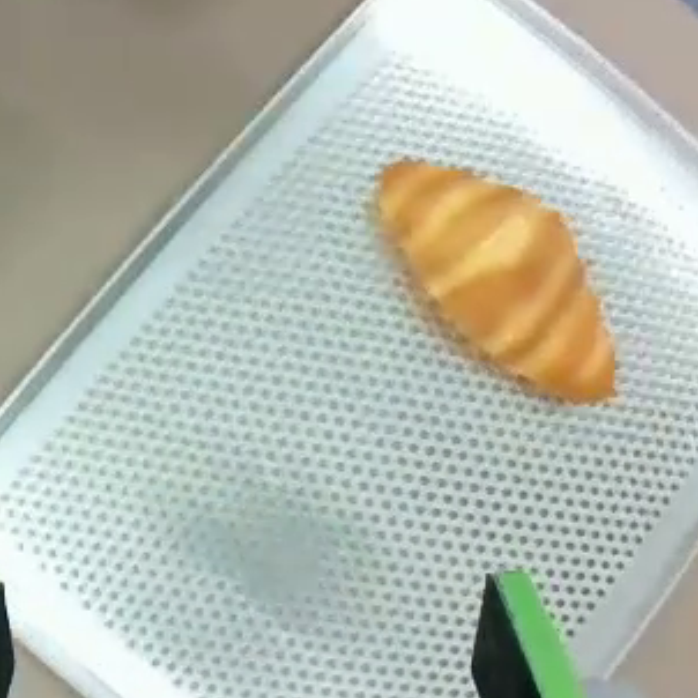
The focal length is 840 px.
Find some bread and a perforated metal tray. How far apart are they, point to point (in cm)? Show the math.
Bread: at (493, 262), depth ≈ 34.6 cm
Perforated metal tray: at (241, 505), depth ≈ 38.2 cm
Difference in the image plane ≈ 15.3 cm
Depth difference = 38.2 - 34.6 = 3.6 cm
Distance = √(difference in the image plane² + depth difference²) = √(15.3² + 3.6²) = 15.7 cm
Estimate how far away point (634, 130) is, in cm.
40.4
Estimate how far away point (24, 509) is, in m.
0.383
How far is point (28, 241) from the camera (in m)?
0.402
